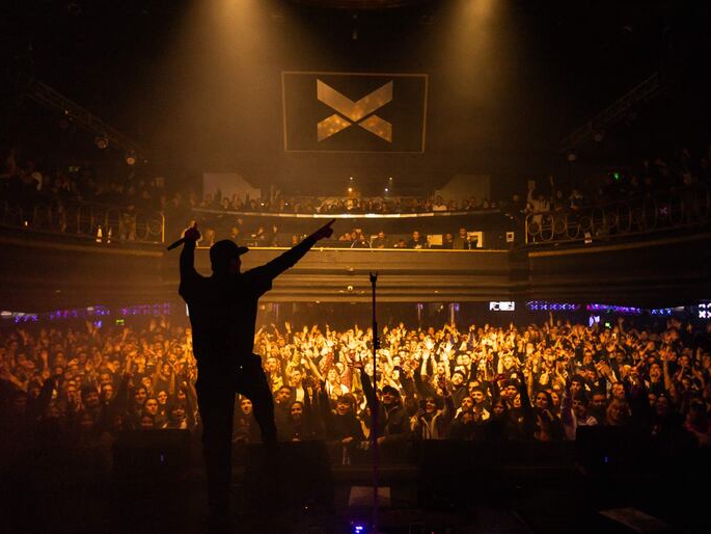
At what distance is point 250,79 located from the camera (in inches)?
458

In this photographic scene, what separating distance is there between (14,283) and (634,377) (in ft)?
26.9

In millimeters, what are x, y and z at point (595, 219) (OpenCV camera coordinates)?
(4329, -853, 10582)

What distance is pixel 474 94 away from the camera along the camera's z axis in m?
12.3

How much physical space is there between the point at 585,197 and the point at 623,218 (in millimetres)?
1606

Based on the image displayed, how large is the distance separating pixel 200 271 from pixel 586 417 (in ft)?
25.2

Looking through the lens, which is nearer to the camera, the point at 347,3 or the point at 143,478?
the point at 143,478

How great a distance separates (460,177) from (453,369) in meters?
6.85

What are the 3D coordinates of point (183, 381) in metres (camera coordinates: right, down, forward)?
(-1.97, 1.31, 6.66)

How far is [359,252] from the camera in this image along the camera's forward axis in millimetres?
11829

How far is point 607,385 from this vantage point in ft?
23.8

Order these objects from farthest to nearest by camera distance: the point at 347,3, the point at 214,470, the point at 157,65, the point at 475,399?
the point at 157,65
the point at 347,3
the point at 475,399
the point at 214,470

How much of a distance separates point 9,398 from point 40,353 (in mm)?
2639

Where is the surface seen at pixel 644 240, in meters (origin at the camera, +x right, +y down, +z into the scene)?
(4.47, -0.41, 9.09)

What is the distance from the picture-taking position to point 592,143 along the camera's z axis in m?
13.3

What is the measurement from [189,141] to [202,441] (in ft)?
39.8

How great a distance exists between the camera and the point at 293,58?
1093 centimetres

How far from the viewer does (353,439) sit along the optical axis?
4973mm

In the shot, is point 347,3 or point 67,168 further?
point 67,168

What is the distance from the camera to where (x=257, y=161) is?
46.1 ft

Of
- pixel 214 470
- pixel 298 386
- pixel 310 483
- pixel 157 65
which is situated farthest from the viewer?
pixel 157 65

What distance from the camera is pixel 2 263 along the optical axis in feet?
25.9

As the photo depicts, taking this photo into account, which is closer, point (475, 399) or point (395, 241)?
point (475, 399)
